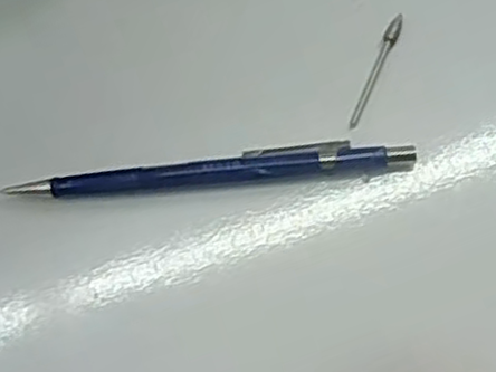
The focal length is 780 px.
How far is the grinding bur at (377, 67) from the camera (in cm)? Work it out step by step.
Endpoints: (399, 13), (354, 128)
Actual size: about 4.4 cm
Size in pixels = sqrt((399 - 354)^2 + (128 - 13)^2) = 123 px
Depth = focal length * actual size / size in pixels = 780 * 4.4 / 123 = 27.9 cm
